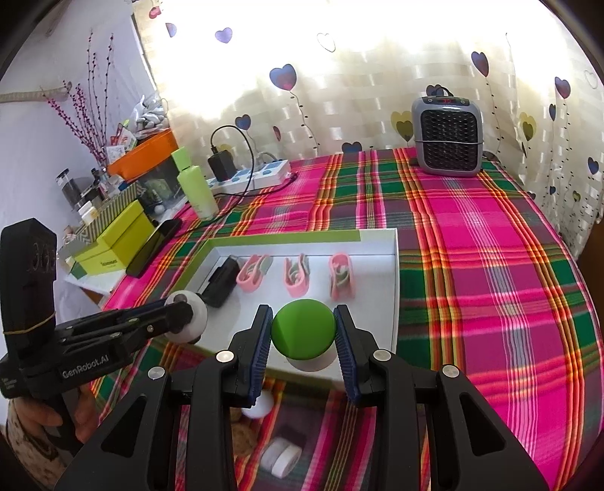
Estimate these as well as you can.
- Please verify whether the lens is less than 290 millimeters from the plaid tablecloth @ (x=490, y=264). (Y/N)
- Y
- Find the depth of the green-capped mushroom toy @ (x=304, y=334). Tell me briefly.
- The camera sees the green-capped mushroom toy @ (x=304, y=334) at a depth of 107 millimeters.
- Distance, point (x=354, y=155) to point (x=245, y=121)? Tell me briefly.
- Measured point to point, point (x=354, y=155) and point (x=245, y=121) are 304 millimeters apart.
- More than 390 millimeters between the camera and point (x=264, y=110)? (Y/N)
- Y
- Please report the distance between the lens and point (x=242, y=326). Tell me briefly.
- The distance from the camera to point (x=242, y=326) is 223 millimeters.
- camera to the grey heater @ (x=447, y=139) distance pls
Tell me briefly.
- The grey heater @ (x=447, y=139) is at a depth of 270 millimeters.
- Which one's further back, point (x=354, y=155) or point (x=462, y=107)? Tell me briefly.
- Of point (x=354, y=155) and point (x=462, y=107), the camera is farther from point (x=354, y=155).
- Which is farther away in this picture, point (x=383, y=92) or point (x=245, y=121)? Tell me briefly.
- Seen from the camera, of point (x=383, y=92) and point (x=245, y=121) the further one is point (x=245, y=121).
